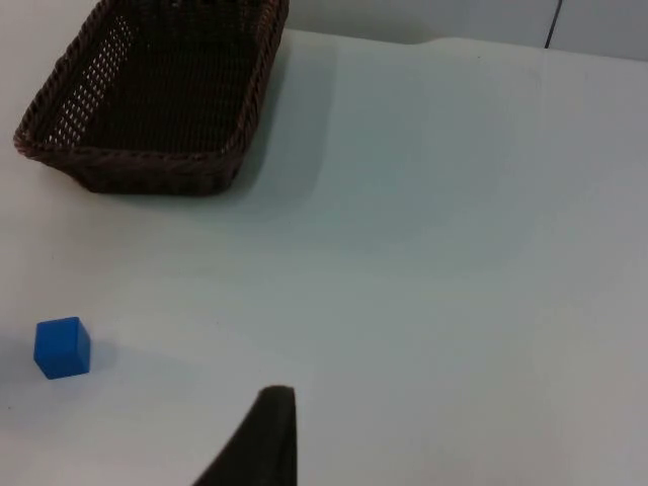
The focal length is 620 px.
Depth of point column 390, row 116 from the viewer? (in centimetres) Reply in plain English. From where the picture was taken, point column 390, row 116 is about 63.2 cm away.
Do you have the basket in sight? yes
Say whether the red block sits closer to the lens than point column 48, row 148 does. I can't see the red block here.
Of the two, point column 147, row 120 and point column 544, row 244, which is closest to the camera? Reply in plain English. Out of point column 147, row 120 and point column 544, row 244, closest to the camera is point column 544, row 244.
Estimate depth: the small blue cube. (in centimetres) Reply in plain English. Relative to the camera, the small blue cube sits at a depth of 42.0 cm.
